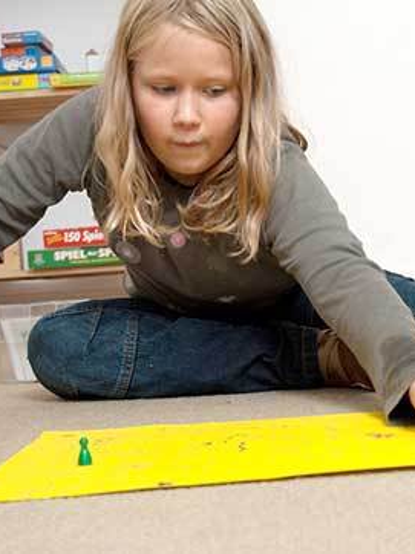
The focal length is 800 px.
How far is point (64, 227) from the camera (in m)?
1.64
